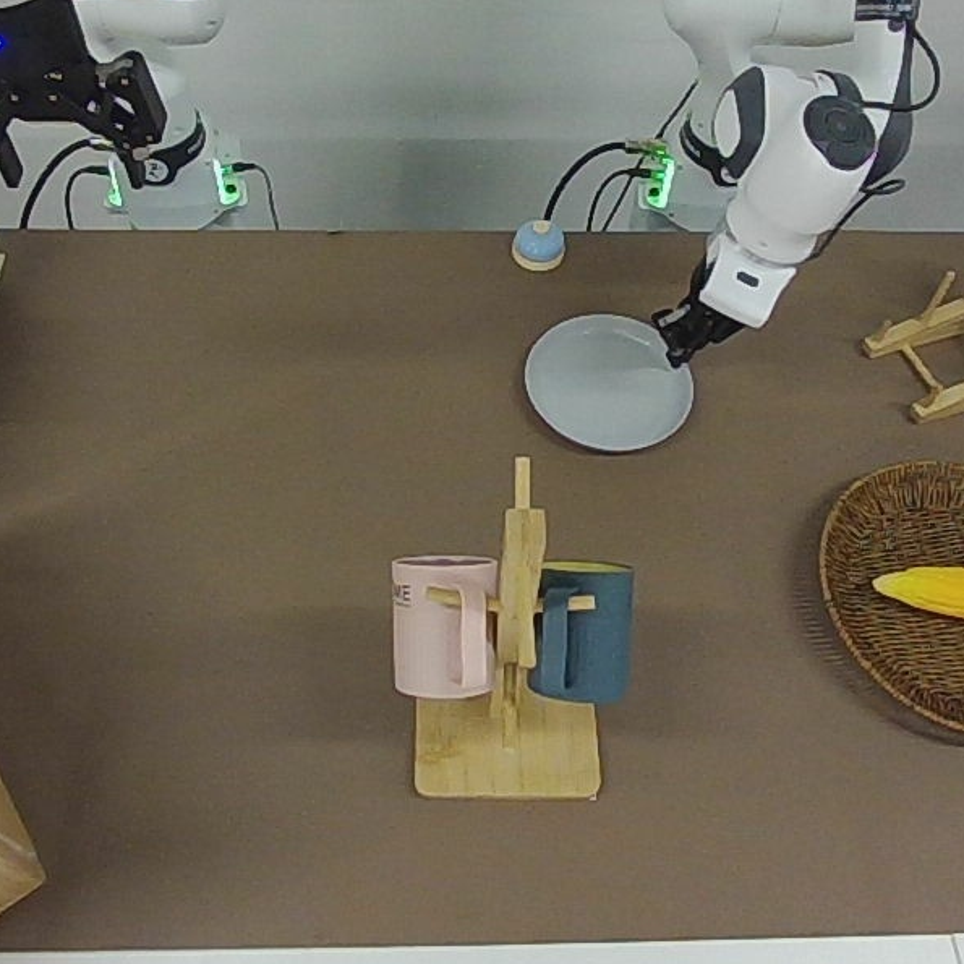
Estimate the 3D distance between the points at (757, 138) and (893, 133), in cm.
13.9
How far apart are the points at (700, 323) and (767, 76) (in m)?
0.253
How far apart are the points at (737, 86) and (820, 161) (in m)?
0.131
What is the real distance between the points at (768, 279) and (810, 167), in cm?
12.4
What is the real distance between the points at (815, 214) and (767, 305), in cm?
9.5
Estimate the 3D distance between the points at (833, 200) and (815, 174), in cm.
3.3
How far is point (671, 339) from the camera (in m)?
1.045
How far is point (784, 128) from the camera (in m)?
0.852
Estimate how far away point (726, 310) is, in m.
0.921
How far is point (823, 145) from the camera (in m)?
0.822
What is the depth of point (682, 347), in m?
1.084
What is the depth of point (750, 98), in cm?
89.6
